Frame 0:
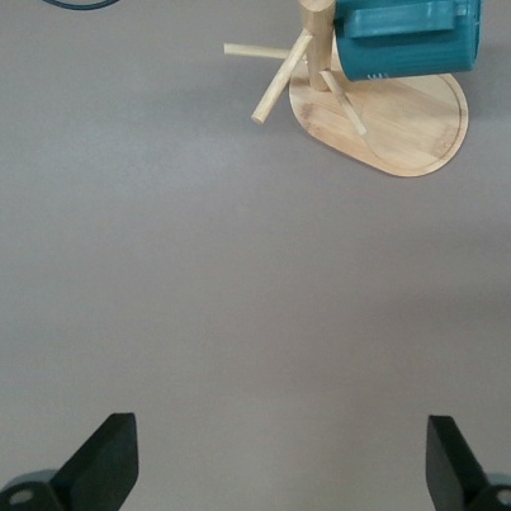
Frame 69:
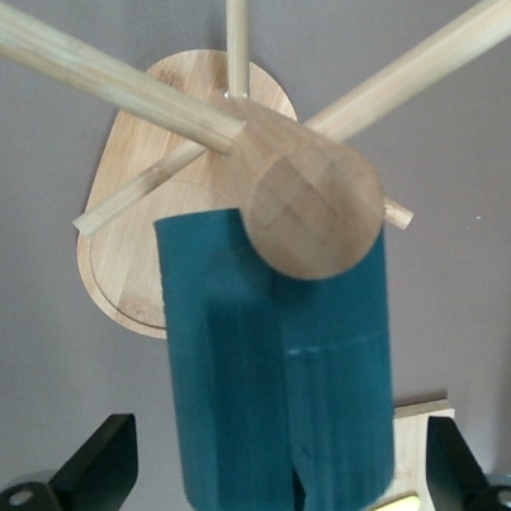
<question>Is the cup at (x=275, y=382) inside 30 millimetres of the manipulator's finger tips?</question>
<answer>nope</answer>
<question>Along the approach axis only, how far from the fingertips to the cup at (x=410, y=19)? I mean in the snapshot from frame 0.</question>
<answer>181 millimetres</answer>
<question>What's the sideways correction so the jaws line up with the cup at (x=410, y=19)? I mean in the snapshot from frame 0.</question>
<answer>right 75 millimetres</answer>
